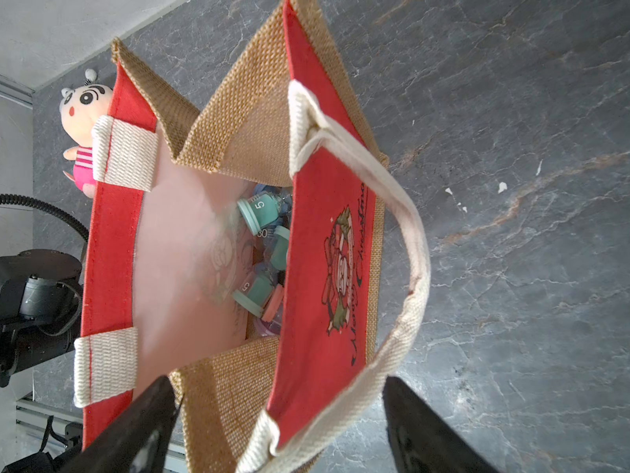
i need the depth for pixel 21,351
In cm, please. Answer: 22.8 centimetres.
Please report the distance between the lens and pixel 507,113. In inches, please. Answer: 12.0 inches.
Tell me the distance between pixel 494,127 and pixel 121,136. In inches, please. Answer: 13.9 inches.
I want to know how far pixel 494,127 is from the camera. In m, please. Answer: 0.308 metres.
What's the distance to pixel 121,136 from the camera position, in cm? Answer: 15.9 centimetres.
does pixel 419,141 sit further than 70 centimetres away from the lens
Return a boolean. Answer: False
